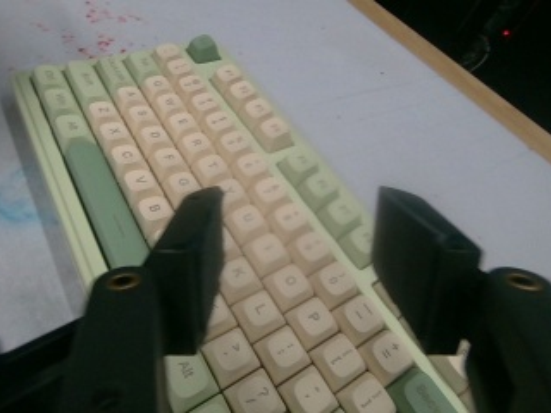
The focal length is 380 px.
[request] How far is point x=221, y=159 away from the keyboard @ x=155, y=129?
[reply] ~42 millimeters
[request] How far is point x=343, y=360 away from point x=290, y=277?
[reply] ~41 millimeters
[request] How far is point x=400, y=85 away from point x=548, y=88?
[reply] ~1523 millimeters
